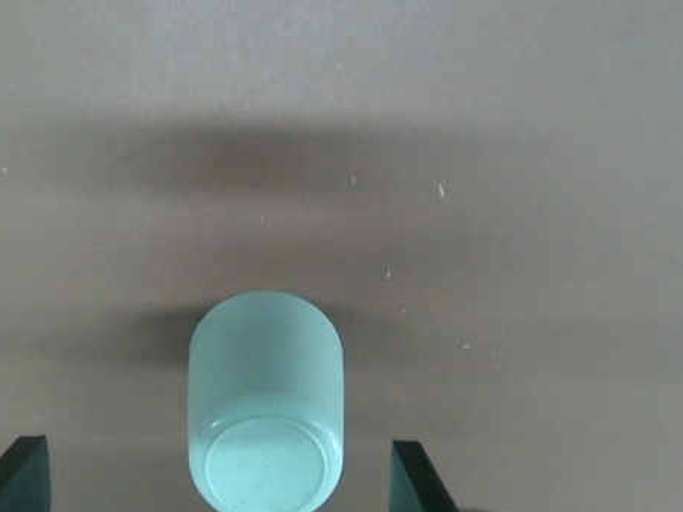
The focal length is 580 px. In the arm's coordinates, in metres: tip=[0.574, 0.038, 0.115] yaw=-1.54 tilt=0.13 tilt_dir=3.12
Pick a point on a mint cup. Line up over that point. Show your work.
Mint cup: pixel (266, 371)
Spot straight below the gripper: (236, 354)
Gap right in the picture ≈ 0.012 m
Gap up in the picture ≈ -0.002 m
Picture right, in the arm's axes = (cos(yaw), sin(yaw)) = (cos(-1.54), sin(-1.54)) = (0.031, -1.000)
Picture up, in the arm's axes = (-sin(yaw), cos(yaw)) = (1.000, 0.031)
Move = gap right · picture right + gap up · picture up = 0.012 · (0.031, -1.000) + (-0.002) · (1.000, 0.031) = (-0.002, -0.012) m
Goal = tip + move = (0.574, 0.038) + (-0.002, -0.012) = (0.572, 0.026) m
Distance to move = √((-0.002)² + (-0.012)²) = 0.012 m
Lined up before moving (within 0.02 m)? 0.012 < 0.02, so yes
